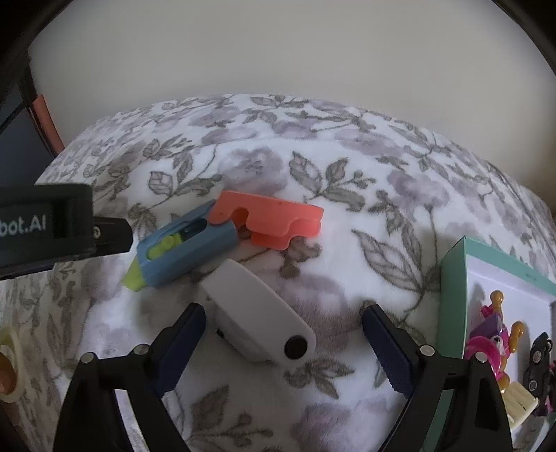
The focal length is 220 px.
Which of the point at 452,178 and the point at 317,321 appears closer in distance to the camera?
the point at 317,321

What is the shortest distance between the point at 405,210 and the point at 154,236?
18.8 centimetres

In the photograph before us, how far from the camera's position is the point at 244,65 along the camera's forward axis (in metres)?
0.29

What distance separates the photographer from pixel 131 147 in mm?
252

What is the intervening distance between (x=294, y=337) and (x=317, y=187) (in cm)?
12.4

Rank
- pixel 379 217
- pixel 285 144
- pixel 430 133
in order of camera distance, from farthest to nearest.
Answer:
pixel 430 133 → pixel 285 144 → pixel 379 217

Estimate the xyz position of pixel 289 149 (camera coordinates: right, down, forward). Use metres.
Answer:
(0.011, -0.076, 0.202)

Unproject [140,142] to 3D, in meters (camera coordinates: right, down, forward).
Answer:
(-0.204, -0.129, 0.256)

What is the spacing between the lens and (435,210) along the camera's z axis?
0.492 ft

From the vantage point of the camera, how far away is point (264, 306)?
0.07 metres

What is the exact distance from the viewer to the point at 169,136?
0.25m

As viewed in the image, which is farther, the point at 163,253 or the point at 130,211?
the point at 130,211

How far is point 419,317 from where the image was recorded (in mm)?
102

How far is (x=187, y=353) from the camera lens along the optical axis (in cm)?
8.1

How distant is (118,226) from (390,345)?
0.14 metres

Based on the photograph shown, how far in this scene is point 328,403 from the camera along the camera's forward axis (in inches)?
3.14

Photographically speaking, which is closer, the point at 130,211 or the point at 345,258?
the point at 345,258

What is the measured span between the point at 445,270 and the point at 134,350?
180 millimetres

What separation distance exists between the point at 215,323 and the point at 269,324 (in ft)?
0.18

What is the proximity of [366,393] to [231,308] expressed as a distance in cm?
8.6

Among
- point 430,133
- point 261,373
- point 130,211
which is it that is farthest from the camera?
point 430,133

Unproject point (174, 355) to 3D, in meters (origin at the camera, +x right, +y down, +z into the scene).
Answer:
(-0.043, 0.052, 0.070)

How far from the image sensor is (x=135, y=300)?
11.8cm
